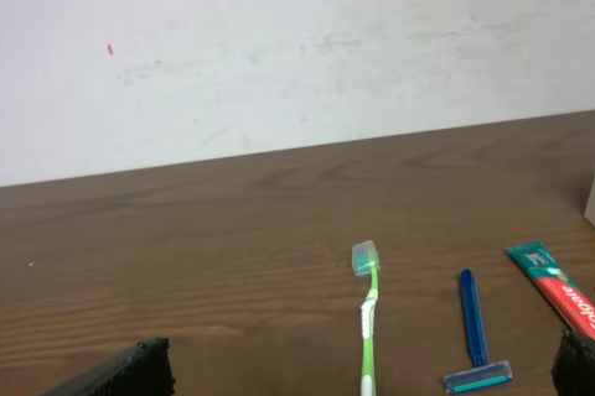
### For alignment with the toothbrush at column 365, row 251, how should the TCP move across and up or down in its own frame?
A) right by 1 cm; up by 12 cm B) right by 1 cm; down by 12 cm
B) right by 1 cm; down by 12 cm

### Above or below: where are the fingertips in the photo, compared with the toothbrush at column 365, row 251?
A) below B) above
A) below

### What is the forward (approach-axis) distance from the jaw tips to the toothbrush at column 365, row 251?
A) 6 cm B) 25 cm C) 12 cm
B) 25 cm

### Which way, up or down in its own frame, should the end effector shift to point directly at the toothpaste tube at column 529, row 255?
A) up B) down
B) down

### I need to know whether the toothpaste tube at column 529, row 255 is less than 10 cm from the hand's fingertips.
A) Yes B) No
B) No

